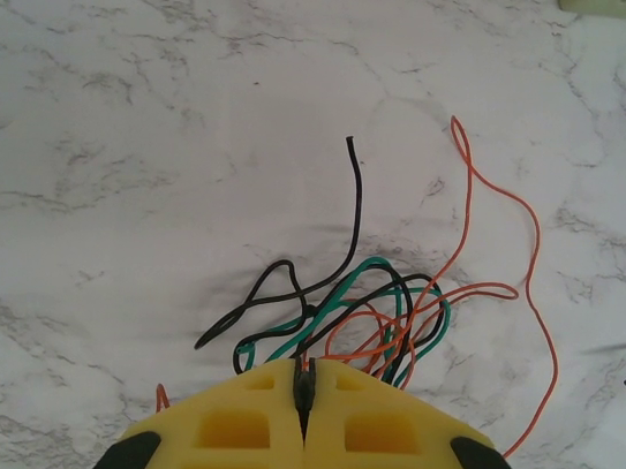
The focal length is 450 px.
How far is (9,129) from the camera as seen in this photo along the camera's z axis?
0.733ft

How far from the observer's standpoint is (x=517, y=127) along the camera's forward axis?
0.281m

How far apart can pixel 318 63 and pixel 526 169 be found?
14.2 centimetres

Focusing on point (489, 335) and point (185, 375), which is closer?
point (185, 375)

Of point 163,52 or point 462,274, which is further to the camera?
point 462,274

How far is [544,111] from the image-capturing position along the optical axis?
0.286 meters

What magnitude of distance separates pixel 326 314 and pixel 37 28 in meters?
0.214

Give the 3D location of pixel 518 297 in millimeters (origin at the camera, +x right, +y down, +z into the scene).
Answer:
(123, 38, 271)

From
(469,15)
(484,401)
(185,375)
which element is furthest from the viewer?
(469,15)

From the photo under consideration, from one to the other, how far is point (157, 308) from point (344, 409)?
0.180 meters

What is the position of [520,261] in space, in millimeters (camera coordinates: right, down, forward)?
(125, 16, 273)

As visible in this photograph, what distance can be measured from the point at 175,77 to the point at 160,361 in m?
0.151

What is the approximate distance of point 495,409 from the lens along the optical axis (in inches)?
10.28

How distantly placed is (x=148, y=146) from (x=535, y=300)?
241 millimetres

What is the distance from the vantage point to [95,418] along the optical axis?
218mm

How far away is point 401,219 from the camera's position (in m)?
0.261

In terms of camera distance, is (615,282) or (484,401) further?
(615,282)

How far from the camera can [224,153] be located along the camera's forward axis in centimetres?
24.4

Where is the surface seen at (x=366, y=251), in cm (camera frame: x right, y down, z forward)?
(3.0, 1.0, 25.5)

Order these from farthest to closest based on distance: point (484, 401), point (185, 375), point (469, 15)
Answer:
point (469, 15)
point (484, 401)
point (185, 375)

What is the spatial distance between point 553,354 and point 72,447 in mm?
274

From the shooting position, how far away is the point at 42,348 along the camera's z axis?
0.217m

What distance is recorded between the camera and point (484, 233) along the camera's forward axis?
0.270m
